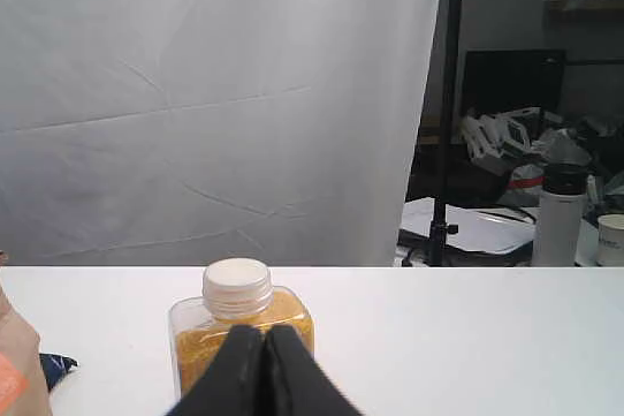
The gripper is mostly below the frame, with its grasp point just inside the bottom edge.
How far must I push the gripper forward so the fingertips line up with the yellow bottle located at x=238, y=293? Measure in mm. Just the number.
191
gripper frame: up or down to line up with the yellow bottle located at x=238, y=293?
down
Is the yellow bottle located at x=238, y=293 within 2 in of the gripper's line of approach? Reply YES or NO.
NO
